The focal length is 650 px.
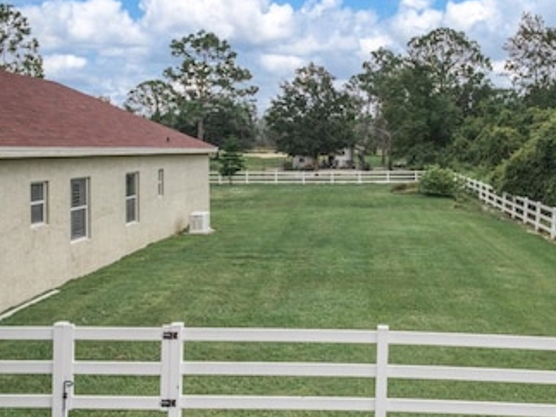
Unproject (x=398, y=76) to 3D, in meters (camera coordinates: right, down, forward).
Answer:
(10.96, -11.97, 57.30)

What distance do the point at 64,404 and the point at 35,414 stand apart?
65 cm

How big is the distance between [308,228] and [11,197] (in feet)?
37.2

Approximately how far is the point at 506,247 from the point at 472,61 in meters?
48.5

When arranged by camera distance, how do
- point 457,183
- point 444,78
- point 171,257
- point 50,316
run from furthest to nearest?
1. point 444,78
2. point 457,183
3. point 171,257
4. point 50,316

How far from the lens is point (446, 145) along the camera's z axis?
181 feet

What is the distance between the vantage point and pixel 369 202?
30970 mm

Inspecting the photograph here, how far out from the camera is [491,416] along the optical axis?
20.1ft

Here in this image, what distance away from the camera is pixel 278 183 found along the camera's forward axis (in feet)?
145

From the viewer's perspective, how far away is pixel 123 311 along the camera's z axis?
10.7 meters

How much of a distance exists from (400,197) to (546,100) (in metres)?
26.3

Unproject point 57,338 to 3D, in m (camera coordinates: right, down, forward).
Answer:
(-1.76, 1.04, 5.75)

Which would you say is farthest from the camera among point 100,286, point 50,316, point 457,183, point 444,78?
point 444,78

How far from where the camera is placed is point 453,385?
7.18 metres

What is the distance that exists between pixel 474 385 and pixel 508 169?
1923cm

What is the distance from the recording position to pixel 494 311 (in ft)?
34.0

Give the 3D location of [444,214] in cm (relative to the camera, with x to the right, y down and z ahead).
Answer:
(671, 25, 2546)

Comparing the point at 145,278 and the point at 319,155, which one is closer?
the point at 145,278

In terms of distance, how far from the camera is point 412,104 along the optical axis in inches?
2196

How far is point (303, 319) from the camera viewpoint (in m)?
9.88

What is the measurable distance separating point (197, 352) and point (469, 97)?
56286 mm

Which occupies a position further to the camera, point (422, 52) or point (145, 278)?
point (422, 52)

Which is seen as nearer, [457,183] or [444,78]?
[457,183]
